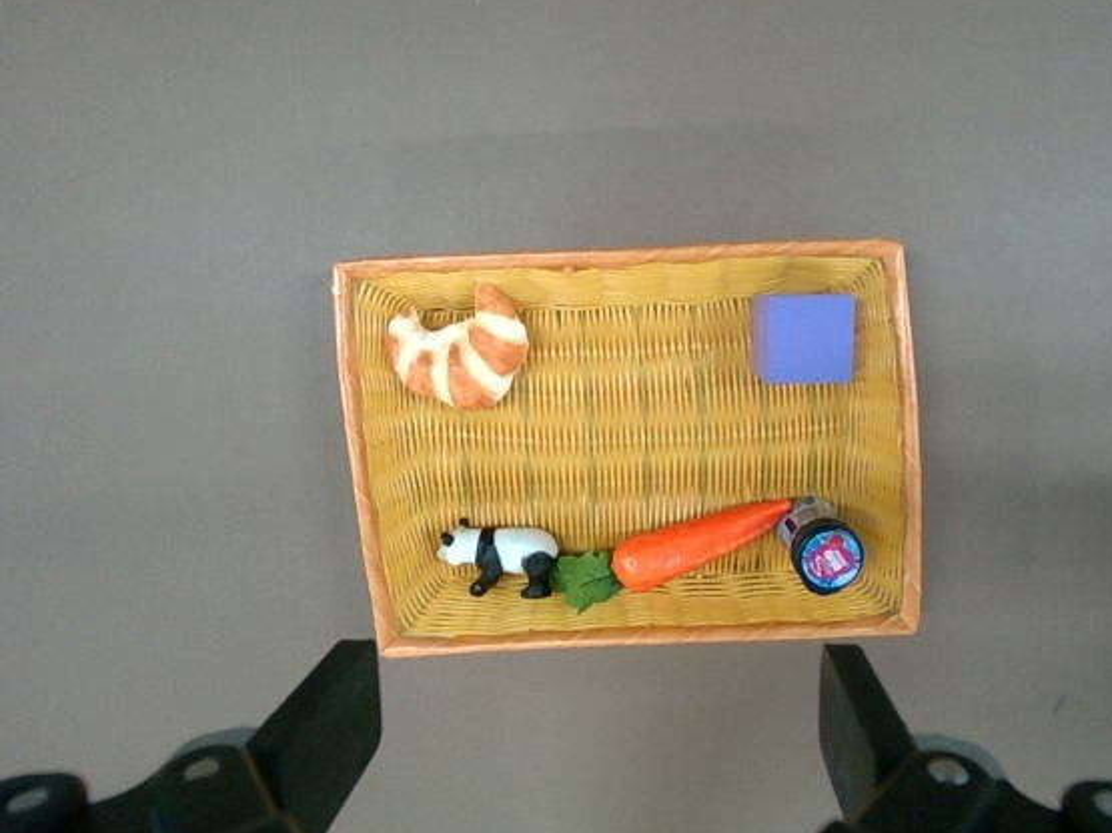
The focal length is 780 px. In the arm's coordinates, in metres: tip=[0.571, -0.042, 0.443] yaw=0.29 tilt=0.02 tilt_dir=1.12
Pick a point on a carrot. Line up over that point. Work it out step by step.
Carrot: at (670, 551)
Where the gripper would land: (627, 438)
Gap right in the picture: about 0.030 m
Gap up in the picture: about -0.083 m
Picture right, in the arm's axes = (cos(yaw), sin(yaw)) = (cos(0.29), sin(0.29)) = (0.958, 0.286)
Picture up, in the arm's axes = (-sin(yaw), cos(yaw)) = (-0.286, 0.958)
Move = gap right * picture right + gap up * picture up = 0.030 * (0.958, 0.286) + (-0.083) * (-0.286, 0.958) = (0.052, -0.071) m
Goal = tip + move = (0.571, -0.042) + (0.052, -0.071) = (0.623, -0.113) m
Distance to move = sqrt(0.052^2 + (-0.071)^2) = 0.088 m
Already lined up (within 0.02 m)? 0.088 >= 0.02, so no
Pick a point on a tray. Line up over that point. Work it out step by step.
Tray: at (634, 425)
Where the gripper would land: (627, 438)
Gap right in the picture: about 0.005 m
Gap up in the picture: about 0.010 m
Picture right, in the arm's axes = (cos(yaw), sin(yaw)) = (cos(0.29), sin(0.29)) = (0.958, 0.286)
Picture up, in the arm's axes = (-sin(yaw), cos(yaw)) = (-0.286, 0.958)
Move = gap right * picture right + gap up * picture up = 0.005 * (0.958, 0.286) + 0.010 * (-0.286, 0.958) = (0.002, 0.011) m
Goal = tip + move = (0.571, -0.042) + (0.002, 0.011) = (0.573, -0.031) m
Distance to move = sqrt(0.002^2 + 0.011^2) = 0.011 m
Already lined up (within 0.02 m)? 0.011 < 0.02, so yes
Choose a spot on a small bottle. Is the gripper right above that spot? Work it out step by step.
Small bottle: at (826, 549)
Where the gripper would land: (627, 438)
Gap right in the picture: about 0.135 m
Gap up in the picture: about -0.069 m
Picture right, in the arm's axes = (cos(yaw), sin(yaw)) = (cos(0.29), sin(0.29)) = (0.958, 0.286)
Picture up, in the arm's axes = (-sin(yaw), cos(yaw)) = (-0.286, 0.958)
Move = gap right * picture right + gap up * picture up = 0.135 * (0.958, 0.286) + (-0.069) * (-0.286, 0.958) = (0.149, -0.027) m
Goal = tip + move = (0.571, -0.042) + (0.149, -0.027) = (0.720, -0.069) m
Distance to move = sqrt(0.149^2 + (-0.027)^2) = 0.151 m
Lined up (within 0.02 m)? 0.151 >= 0.02, so no
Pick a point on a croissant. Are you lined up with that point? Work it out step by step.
Croissant: at (461, 365)
Where the gripper would land: (627, 438)
Gap right in the picture: about -0.116 m
Gap up in the picture: about 0.061 m
Picture right, in the arm's axes = (cos(yaw), sin(yaw)) = (cos(0.29), sin(0.29)) = (0.958, 0.286)
Picture up, in the arm's axes = (-sin(yaw), cos(yaw)) = (-0.286, 0.958)
Move = gap right * picture right + gap up * picture up = -0.116 * (0.958, 0.286) + 0.061 * (-0.286, 0.958) = (-0.129, 0.025) m
Goal = tip + move = (0.571, -0.042) + (-0.129, 0.025) = (0.442, -0.017) m
Distance to move = sqrt((-0.129)^2 + 0.025^2) = 0.131 m
Lined up (within 0.02 m)? 0.131 >= 0.02, so no
